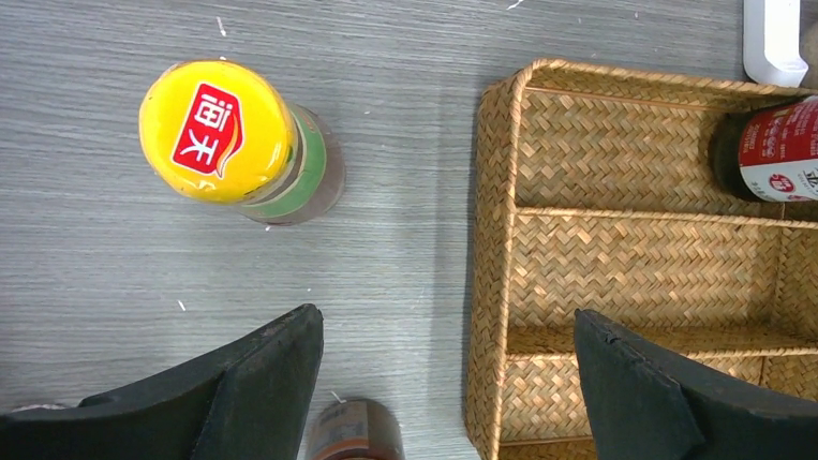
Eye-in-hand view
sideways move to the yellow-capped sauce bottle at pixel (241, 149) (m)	left: 0.046
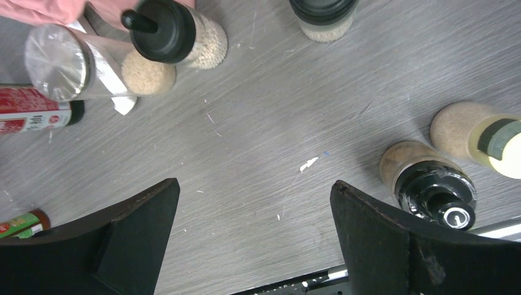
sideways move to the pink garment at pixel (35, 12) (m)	left: 0.259
